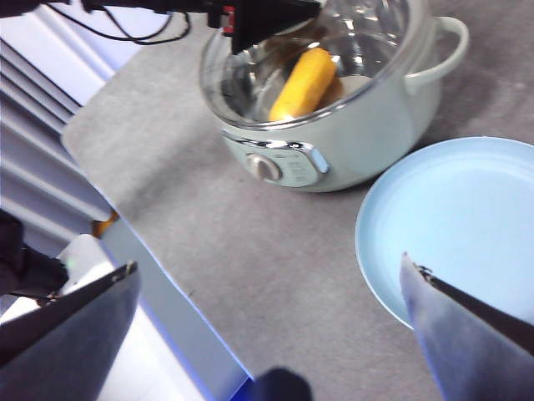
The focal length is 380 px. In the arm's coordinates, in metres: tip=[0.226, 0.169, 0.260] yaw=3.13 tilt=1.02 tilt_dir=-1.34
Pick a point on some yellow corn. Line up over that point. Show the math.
Yellow corn: at (302, 83)
Going straight down, the gripper lands at: (376, 384)
Offset right in the picture ≈ -0.023 m
Offset up in the picture ≈ 0.289 m
Picture right, in the arm's axes = (cos(yaw), sin(yaw)) = (cos(3.13), sin(3.13)) = (-1.000, 0.012)
Picture up, in the arm's axes = (-sin(yaw), cos(yaw)) = (-0.012, -1.000)
Move = offset right × picture right + offset up × picture up = -0.023 × (-1.000, 0.012) + 0.289 × (-0.012, -1.000) = (0.020, -0.289) m
Target = tip + move = (0.226, 0.169) + (0.020, -0.289) = (0.246, -0.120) m
Length of the move = √(0.020² + (-0.289)²) = 0.290 m
Lined up before the move (within 0.02 m)? 0.290 ≥ 0.02, so no
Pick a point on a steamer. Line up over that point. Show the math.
Steamer: at (334, 142)
Going straight down, the gripper lands at: (376, 384)
Offset right in the picture ≈ 0.005 m (measured in the arm's xy plane; from this camera angle, the point appears left of the landing spot)
Offset up in the picture ≈ 0.184 m
Picture right, in the arm's axes = (cos(yaw), sin(yaw)) = (cos(3.13), sin(3.13)) = (-1.000, 0.012)
Picture up, in the arm's axes = (-sin(yaw), cos(yaw)) = (-0.012, -1.000)
Move = offset right × picture right + offset up × picture up = 0.005 × (-1.000, 0.012) + 0.184 × (-0.012, -1.000) = (-0.007, -0.184) m
Target = tip + move = (0.226, 0.169) + (-0.007, -0.184) = (0.219, -0.015) m
Length of the move = √((-0.007)² + (-0.184)²) = 0.184 m
Lined up before the move (within 0.02 m)? 0.184 ≥ 0.02, so no
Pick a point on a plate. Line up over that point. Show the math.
Plate: at (459, 217)
Going straight down, the gripper lands at: (376, 384)
Offset right in the picture ≈ 0.100 m
Offset up in the picture ≈ 0.136 m
Picture right, in the arm's axes = (cos(yaw), sin(yaw)) = (cos(3.13), sin(3.13)) = (-1.000, 0.012)
Picture up, in the arm's axes = (-sin(yaw), cos(yaw)) = (-0.012, -1.000)
Move = offset right × picture right + offset up × picture up = 0.100 × (-1.000, 0.012) + 0.136 × (-0.012, -1.000) = (-0.102, -0.135) m
Target = tip + move = (0.226, 0.169) + (-0.102, -0.135) = (0.124, 0.034) m
Length of the move = √((-0.102)² + (-0.135)²) = 0.169 m
Lined up before the move (within 0.02 m)? 0.169 ≥ 0.02, so no
